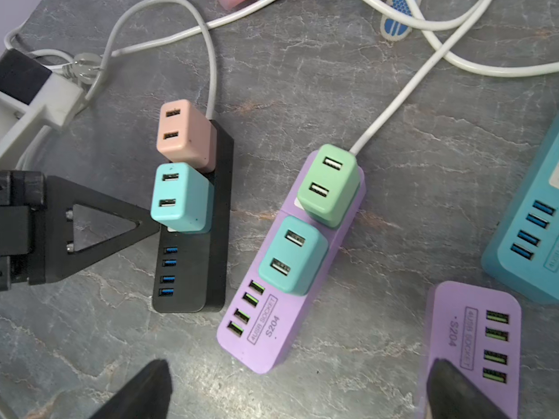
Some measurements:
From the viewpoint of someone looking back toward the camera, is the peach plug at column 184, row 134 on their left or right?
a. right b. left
a
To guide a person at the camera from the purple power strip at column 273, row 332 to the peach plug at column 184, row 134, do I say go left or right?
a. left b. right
a
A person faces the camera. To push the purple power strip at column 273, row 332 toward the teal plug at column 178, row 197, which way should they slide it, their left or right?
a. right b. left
a
